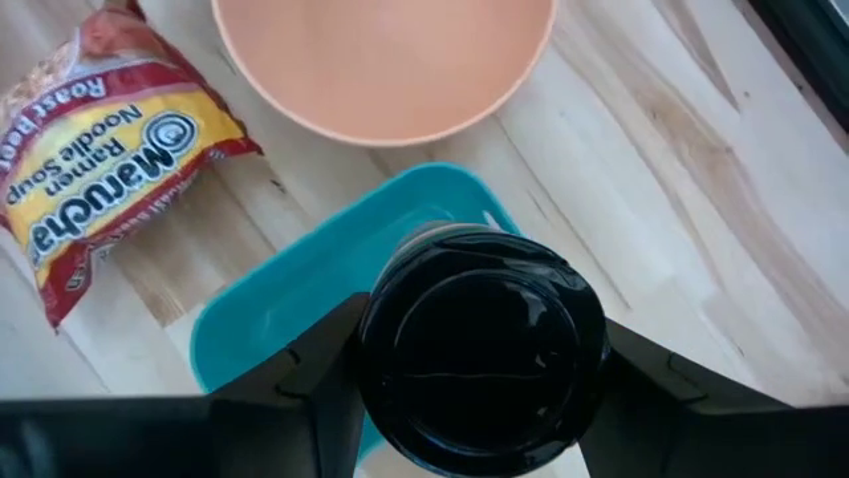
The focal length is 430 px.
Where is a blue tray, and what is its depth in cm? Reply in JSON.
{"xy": [328, 267], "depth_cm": 24.5}
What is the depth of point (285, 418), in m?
0.052
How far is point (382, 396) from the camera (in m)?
0.074
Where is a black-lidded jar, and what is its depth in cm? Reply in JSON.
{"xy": [482, 337], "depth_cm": 7.3}
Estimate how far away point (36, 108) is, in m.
0.198
